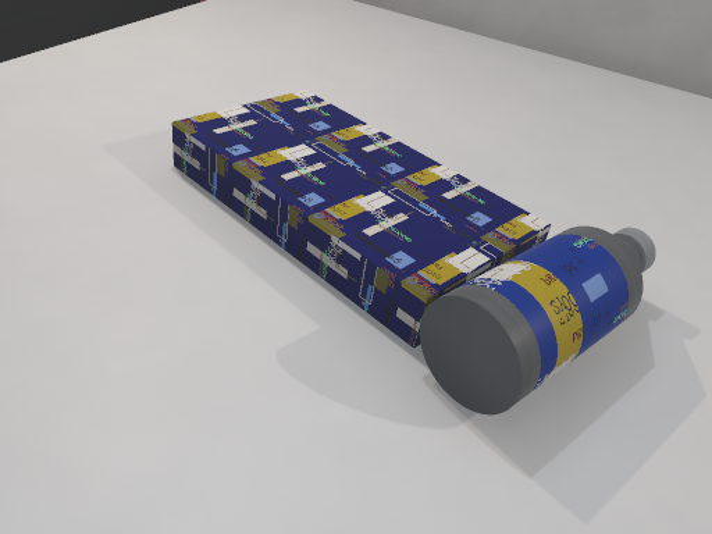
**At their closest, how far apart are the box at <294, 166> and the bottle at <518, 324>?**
6 millimeters

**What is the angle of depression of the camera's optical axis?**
37°

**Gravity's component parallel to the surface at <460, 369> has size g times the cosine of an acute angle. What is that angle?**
0°

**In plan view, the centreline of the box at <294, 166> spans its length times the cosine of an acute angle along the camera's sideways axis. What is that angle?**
45°

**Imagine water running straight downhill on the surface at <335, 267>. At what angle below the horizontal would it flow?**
90°

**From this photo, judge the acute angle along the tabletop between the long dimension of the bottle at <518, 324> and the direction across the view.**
42°

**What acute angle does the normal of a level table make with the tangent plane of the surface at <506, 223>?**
90°

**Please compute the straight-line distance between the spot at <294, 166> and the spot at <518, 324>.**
199 millimeters

